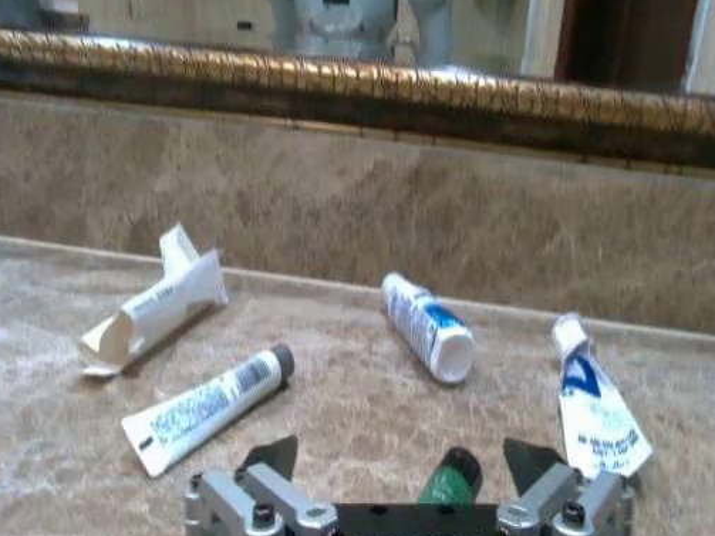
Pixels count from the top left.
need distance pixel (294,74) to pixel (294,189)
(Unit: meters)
around 0.089 meters
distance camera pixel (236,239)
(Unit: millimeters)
around 530 millimeters
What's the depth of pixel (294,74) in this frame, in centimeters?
around 47.6 centimeters
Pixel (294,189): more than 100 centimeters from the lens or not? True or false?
false
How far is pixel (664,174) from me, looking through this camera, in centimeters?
around 45.5 centimeters
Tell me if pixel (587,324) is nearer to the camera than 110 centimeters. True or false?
true
